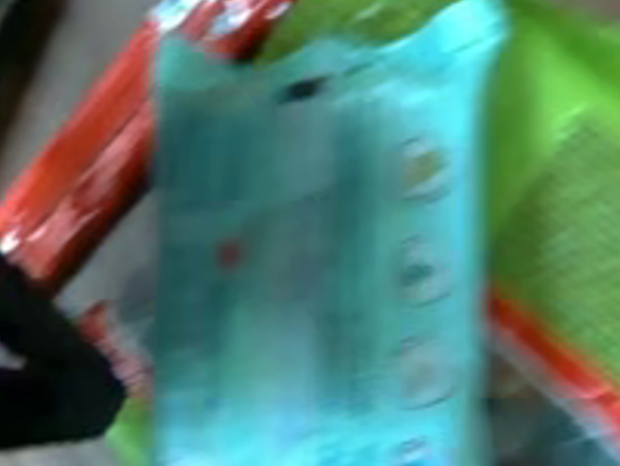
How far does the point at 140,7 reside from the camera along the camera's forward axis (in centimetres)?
27.3

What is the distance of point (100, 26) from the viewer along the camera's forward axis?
0.917ft

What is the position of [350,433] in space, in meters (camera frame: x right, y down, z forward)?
(0.007, 0.038, 0.198)

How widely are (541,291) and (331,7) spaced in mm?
79

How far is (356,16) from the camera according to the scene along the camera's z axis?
8.87 inches

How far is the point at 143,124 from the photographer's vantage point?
26.2cm

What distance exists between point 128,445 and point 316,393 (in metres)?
0.094

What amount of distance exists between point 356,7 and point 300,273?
2.52 inches

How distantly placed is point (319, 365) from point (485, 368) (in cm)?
3.8

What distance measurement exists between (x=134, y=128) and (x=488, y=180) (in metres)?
0.101

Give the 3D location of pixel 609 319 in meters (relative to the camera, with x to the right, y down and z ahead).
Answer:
(0.057, 0.016, 0.201)

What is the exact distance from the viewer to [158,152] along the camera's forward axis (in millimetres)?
219

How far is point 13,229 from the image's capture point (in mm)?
280

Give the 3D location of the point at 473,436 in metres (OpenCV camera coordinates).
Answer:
(0.029, 0.037, 0.193)

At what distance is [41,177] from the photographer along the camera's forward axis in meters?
0.277

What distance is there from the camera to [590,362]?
0.668 feet

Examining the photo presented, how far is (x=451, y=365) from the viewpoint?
19.1cm
